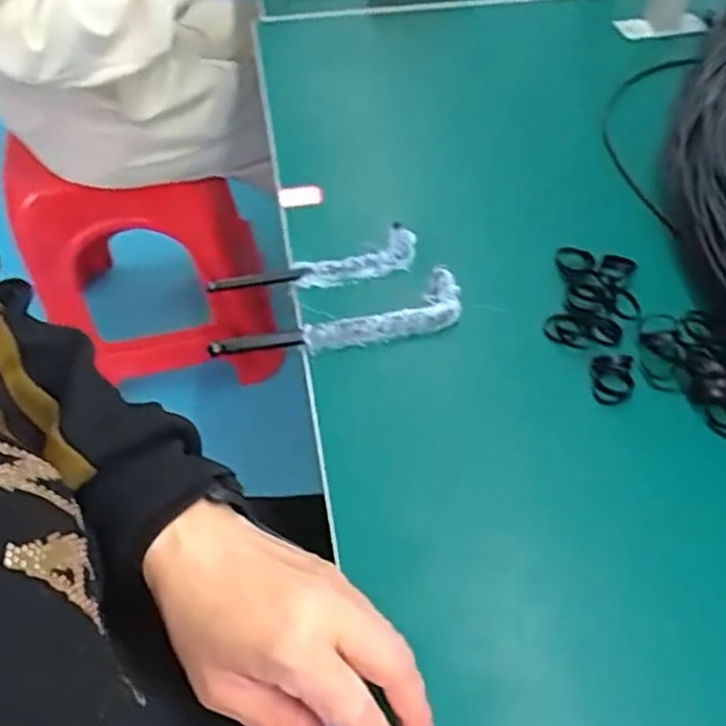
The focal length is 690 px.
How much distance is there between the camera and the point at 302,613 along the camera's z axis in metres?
0.293

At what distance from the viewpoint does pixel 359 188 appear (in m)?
0.989

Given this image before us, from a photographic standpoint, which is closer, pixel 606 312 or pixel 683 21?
pixel 606 312

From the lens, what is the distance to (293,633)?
0.944 ft

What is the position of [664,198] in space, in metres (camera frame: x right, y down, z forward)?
(0.250, -0.136, 0.548)

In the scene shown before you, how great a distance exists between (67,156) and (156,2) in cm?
31.9

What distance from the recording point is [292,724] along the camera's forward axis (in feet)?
0.982

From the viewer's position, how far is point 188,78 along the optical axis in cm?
94.6

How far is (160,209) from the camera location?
1101mm

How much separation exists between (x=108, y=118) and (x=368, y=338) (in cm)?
58.9

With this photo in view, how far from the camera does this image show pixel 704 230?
1.509ft

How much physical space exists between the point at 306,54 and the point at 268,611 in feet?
2.461

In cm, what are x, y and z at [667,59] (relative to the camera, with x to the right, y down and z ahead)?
(33.0, -32.9, 71.4)

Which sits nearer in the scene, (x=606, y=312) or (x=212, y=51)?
(x=606, y=312)

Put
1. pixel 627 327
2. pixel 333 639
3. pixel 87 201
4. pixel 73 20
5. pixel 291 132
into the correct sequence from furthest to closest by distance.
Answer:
pixel 87 201 → pixel 291 132 → pixel 73 20 → pixel 627 327 → pixel 333 639

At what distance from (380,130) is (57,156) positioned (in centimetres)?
44.7

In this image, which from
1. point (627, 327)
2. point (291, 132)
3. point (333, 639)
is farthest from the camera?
point (291, 132)

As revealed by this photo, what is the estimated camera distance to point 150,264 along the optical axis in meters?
1.557

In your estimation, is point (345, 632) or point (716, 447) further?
point (716, 447)

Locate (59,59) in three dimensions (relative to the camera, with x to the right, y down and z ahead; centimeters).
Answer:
(-30.7, -30.9, 71.6)

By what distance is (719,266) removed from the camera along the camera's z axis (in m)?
0.465

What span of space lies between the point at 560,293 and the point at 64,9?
582 mm

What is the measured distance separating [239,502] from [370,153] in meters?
0.705
